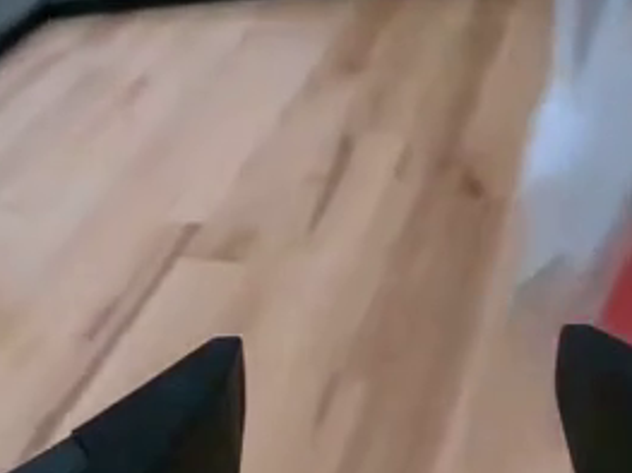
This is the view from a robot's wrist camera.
**Question:** Which one is more distant from the lens: the point at x=289, y=44 or the point at x=13, y=289?
**Answer:** The point at x=289, y=44

**Question:** i need the depth for the point at x=474, y=200
**Answer:** 422 millimeters

**Question:** Is the point at x=328, y=178 nearer to the point the photo was taken from than the point at x=277, y=99? (yes/no)
**Answer:** Yes

**Question:** Say how far the point at x=272, y=255 is from the point at x=13, y=289.
**Answer:** 159 millimeters

**Question:** The point at x=272, y=255 — depth?
**Answer:** 424 millimeters

**Question:** Camera-to-point at x=176, y=447 range?
**Answer:** 76 millimeters

